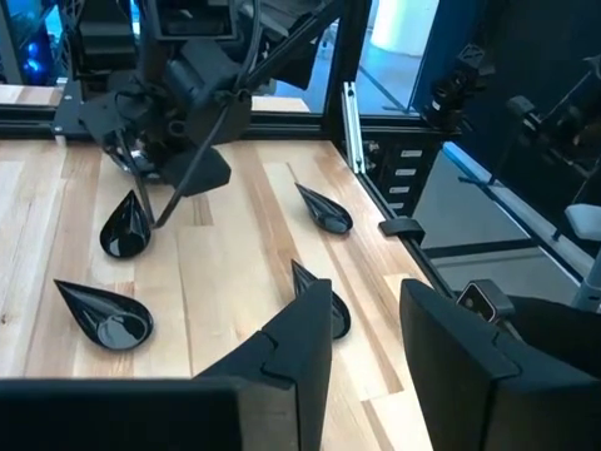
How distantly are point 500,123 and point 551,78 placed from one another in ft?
1.261

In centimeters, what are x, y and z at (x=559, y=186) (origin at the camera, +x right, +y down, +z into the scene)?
(134.9, -20.6, 200.5)

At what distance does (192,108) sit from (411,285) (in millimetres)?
289

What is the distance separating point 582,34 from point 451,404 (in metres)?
2.331

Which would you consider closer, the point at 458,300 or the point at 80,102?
the point at 458,300

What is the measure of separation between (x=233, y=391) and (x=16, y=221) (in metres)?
0.522

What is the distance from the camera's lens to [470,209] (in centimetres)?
217.9

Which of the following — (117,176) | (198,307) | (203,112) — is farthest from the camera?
(117,176)

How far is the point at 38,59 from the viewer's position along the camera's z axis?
2.173 m

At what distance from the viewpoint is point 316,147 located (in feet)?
2.294

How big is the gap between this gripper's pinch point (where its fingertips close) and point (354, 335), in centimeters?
30.3

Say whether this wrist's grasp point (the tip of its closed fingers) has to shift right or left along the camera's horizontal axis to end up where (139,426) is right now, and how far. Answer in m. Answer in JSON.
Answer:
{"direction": "left", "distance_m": 0.033}

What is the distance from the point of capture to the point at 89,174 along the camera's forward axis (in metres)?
0.547

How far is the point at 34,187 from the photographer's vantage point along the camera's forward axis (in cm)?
51.2

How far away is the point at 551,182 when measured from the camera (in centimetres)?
204.7

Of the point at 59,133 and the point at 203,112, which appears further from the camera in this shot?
the point at 59,133

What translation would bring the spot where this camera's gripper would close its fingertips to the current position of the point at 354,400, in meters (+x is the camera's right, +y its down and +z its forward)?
(0.028, 0.129, 0.234)

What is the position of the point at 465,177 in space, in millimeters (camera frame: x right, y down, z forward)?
(1033, -301, 2466)

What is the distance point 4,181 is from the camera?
51.4 centimetres

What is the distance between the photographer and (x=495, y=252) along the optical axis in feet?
6.257

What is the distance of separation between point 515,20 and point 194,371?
248.7 centimetres

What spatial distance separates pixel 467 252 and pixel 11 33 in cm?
214.1

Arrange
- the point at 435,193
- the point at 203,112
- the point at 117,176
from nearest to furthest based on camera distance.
the point at 203,112 < the point at 117,176 < the point at 435,193

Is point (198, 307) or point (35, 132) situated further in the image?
point (35, 132)

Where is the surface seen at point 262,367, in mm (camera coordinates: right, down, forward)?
(-6, 22, 62)

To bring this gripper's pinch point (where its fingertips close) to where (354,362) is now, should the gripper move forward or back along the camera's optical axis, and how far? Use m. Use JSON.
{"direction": "forward", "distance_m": 0.263}

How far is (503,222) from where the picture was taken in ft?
6.959
